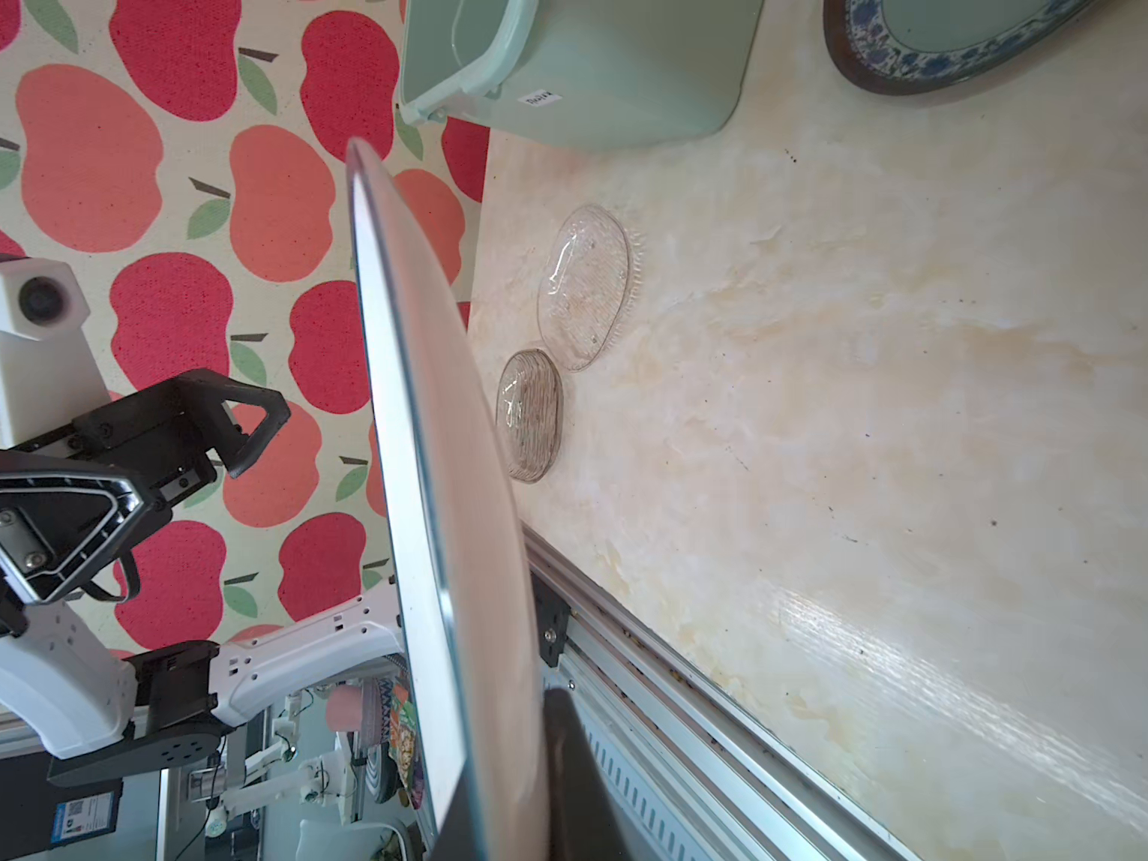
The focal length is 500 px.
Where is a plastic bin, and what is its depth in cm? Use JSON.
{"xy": [571, 73], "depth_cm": 31.0}
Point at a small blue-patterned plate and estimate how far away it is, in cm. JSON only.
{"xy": [900, 45], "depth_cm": 27.3}
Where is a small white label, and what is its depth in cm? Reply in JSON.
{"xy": [80, 817], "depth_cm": 74.8}
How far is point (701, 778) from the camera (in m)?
0.379
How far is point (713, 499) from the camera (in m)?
0.376
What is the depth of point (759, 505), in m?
0.344
